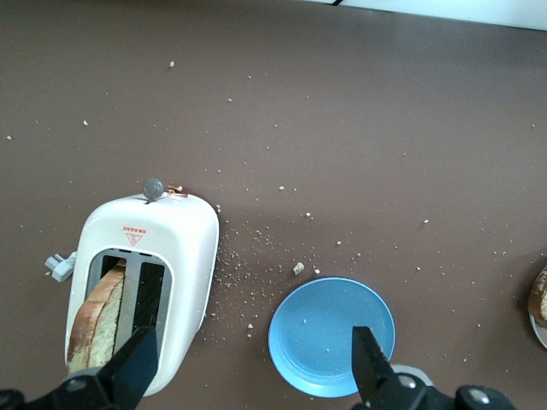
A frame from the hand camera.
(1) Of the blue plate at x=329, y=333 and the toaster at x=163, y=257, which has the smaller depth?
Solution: The toaster sits closer.
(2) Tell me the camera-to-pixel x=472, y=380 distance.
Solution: It's 21.8 inches away.
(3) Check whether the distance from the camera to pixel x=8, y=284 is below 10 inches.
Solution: no
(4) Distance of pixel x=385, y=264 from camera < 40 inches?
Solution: yes
